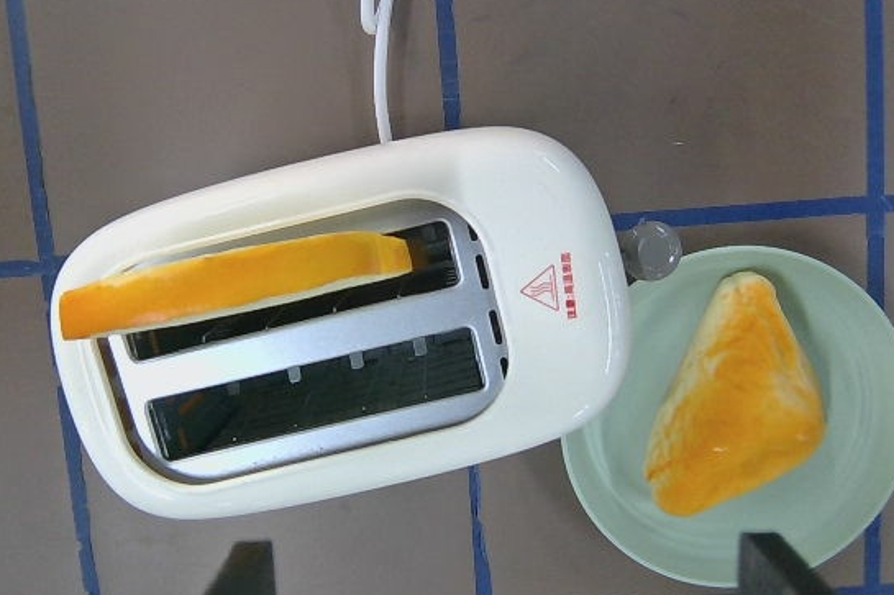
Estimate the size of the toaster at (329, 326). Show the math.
Actual size ≈ 21.9 cm
Edges: (64, 390), (620, 258)
Size in pixels = √((620 - 64)² + (390 - 258)²) = 571 px
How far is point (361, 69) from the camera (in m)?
0.430
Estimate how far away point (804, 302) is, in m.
0.436
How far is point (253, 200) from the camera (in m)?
0.280
